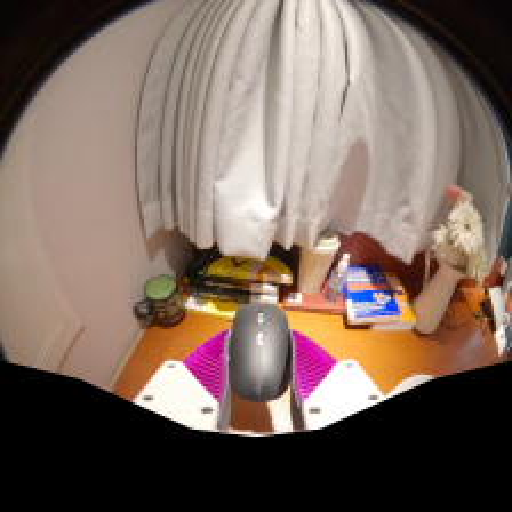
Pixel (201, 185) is 0.311 meters above the table.
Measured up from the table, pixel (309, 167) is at 0.343 meters.
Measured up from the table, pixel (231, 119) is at 0.421 meters.
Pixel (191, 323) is 0.000 meters above the table.
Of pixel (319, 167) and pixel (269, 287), pixel (319, 167) is higher.
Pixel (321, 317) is 0.000 meters above the table.
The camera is 0.385 meters above the table.
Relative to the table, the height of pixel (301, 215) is 0.255 meters.
